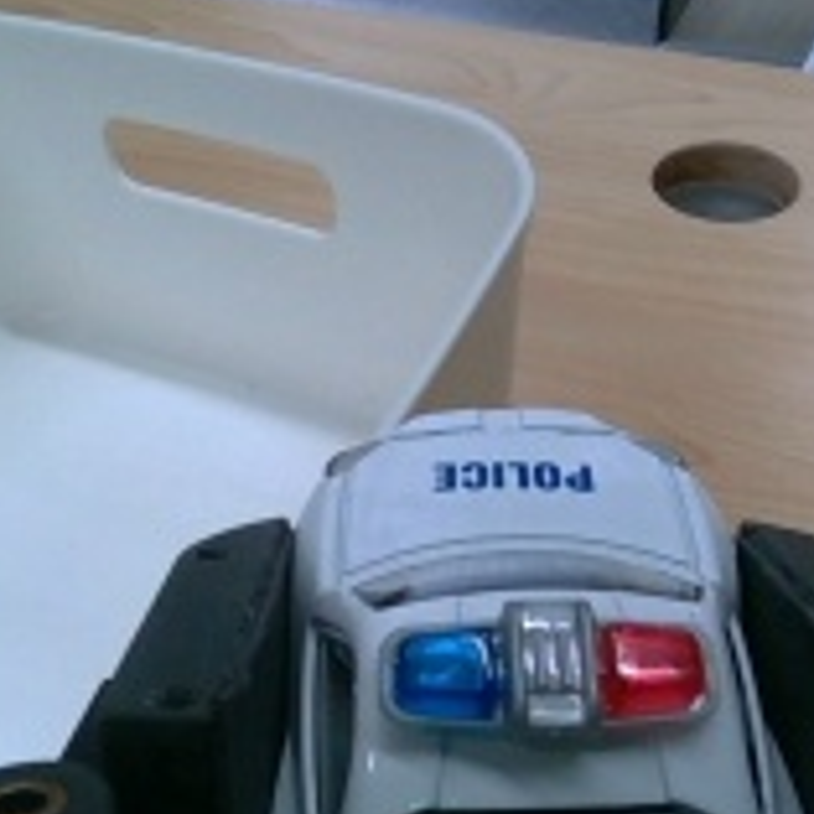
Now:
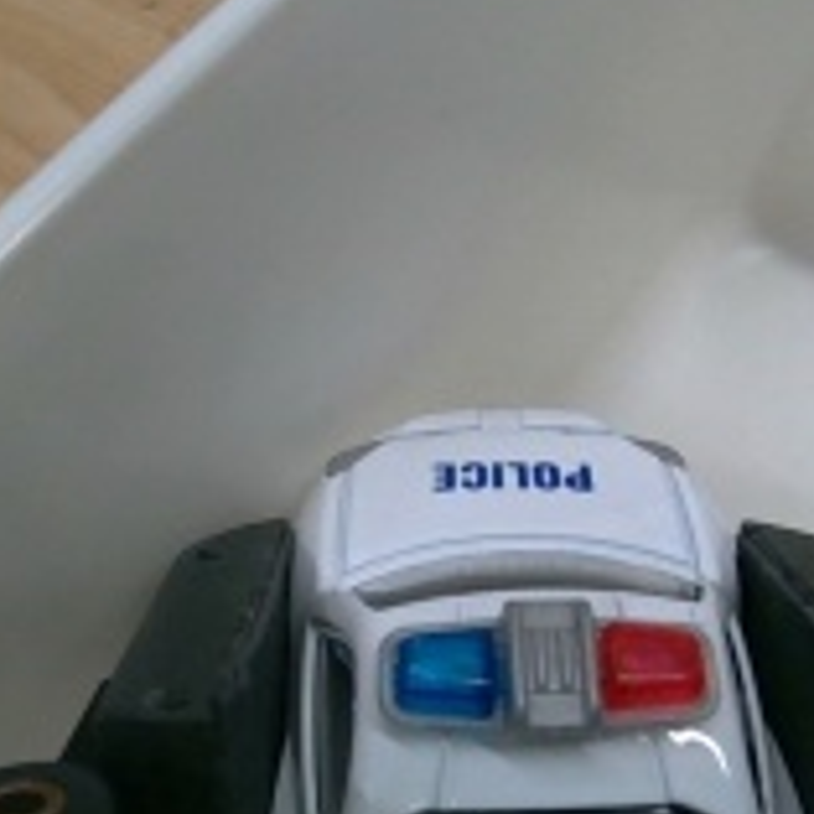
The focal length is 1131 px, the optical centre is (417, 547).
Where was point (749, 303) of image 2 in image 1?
out of view
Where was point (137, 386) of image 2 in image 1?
out of view
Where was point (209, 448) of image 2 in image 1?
out of view
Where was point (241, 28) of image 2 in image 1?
out of view
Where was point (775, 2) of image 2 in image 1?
out of view
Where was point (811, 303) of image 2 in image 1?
[29, 354]
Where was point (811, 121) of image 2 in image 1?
out of view
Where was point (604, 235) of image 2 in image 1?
out of view
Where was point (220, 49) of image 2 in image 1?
out of view
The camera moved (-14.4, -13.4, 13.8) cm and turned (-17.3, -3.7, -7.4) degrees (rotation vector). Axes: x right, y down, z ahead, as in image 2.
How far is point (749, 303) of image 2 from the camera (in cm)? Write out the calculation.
In image 1: out of view, so can't triangulate
Estimated depth: about 17.7 cm
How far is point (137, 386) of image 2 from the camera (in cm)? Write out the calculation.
In image 1: out of view, so can't triangulate
Estimated depth: about 9.0 cm
